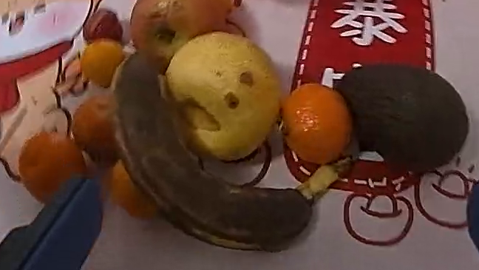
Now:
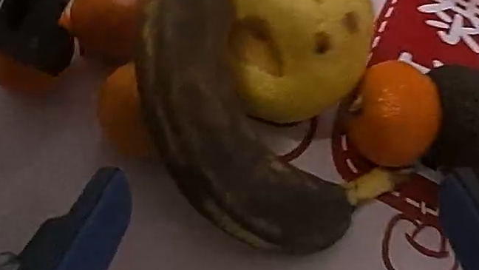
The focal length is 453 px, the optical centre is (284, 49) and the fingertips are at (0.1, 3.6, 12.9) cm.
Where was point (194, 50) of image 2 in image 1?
[151, 136]
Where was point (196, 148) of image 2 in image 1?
[171, 196]
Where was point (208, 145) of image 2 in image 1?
[178, 192]
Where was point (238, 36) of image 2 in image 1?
[185, 111]
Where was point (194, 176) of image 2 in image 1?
[178, 214]
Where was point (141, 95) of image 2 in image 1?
[130, 176]
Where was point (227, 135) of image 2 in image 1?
[190, 181]
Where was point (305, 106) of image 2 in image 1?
[242, 144]
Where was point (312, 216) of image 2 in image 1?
[272, 216]
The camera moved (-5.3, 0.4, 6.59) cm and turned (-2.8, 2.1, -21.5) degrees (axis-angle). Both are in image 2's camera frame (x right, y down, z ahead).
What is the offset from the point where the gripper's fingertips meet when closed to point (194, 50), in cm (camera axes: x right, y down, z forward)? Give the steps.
In image 1: (151, 136)
Lens distortion: too large to triangulate
Depth by eye ~ 14.1 cm
Right of the camera = (x - centre x) * depth / focal length = (194 - 284) * 14.1 / 453 = -2.8 cm
Down from the camera = (y - centre y) * depth / focal length = (50 - 49) * 14.1 / 453 = 0.0 cm
From the fingertips = (right, down, depth) - fingertips = (-2.8, 0.0, 14.1) - (0.1, 3.6, 12.9) = (-2.9, -3.6, 1.2) cm
If I closed now, would that point be between the fingertips? no
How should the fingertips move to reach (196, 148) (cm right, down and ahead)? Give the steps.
In image 1: (171, 196)
Lens distortion: too large to triangulate
Depth by eye ~ 13.5 cm
Right of the camera = (x - centre x) * depth / focal length = (196 - 284) * 13.5 / 453 = -2.6 cm
Down from the camera = (y - centre y) * depth / focal length = (148 - 49) * 13.5 / 453 = 3.0 cm
From the fingertips = (right, down, depth) - fingertips = (-2.6, 3.0, 13.5) - (0.1, 3.6, 12.9) = (-2.7, -0.6, 0.6) cm
If I closed now, would that point be between the fingertips? maybe
